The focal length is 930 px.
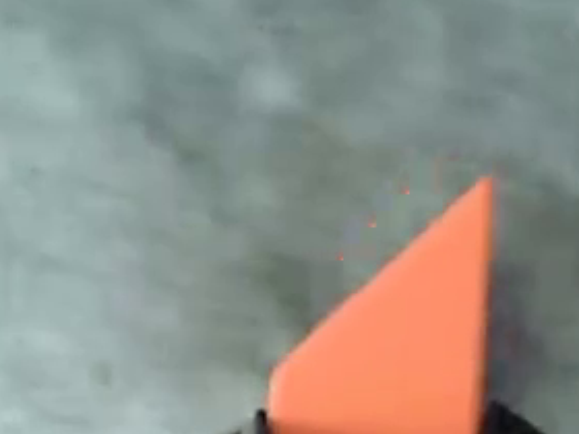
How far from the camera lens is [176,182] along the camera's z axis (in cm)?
13.1

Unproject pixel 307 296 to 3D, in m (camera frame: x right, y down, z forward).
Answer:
(0.002, 0.011, 0.130)

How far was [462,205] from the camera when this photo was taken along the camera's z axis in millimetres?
116

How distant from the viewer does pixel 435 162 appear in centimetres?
12.4

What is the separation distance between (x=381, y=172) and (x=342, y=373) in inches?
1.08

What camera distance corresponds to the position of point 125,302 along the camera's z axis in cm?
13.4

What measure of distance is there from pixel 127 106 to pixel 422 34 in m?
0.040

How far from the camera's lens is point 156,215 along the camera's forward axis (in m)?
0.132

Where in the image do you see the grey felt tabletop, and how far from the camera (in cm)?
[27, 141], 13.3 cm

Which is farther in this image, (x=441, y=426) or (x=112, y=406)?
(x=112, y=406)

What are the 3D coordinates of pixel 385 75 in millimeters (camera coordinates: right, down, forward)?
(13, -18, 124)

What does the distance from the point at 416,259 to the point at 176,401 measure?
0.043 metres

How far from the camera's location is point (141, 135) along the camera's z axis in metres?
0.130

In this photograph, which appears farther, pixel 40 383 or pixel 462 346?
pixel 40 383

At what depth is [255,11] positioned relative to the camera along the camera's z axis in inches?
4.96

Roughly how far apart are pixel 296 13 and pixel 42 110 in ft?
0.121

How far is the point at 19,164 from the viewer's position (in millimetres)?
134
